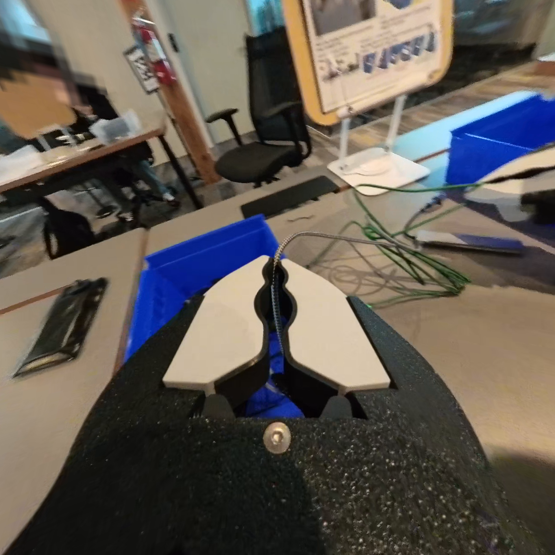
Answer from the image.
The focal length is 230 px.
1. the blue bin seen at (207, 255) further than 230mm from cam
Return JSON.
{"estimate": true}
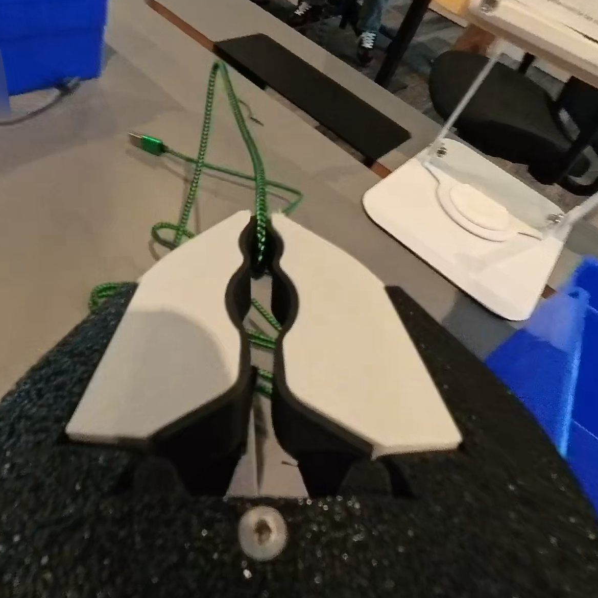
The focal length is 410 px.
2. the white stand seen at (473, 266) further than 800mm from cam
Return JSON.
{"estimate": false}
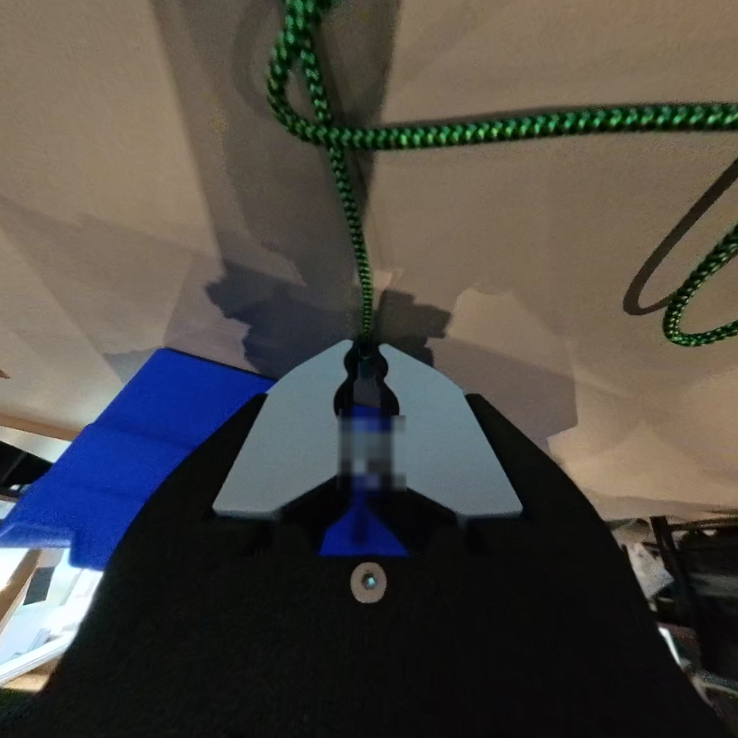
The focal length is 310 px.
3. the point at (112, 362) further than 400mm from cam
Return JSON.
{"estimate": false}
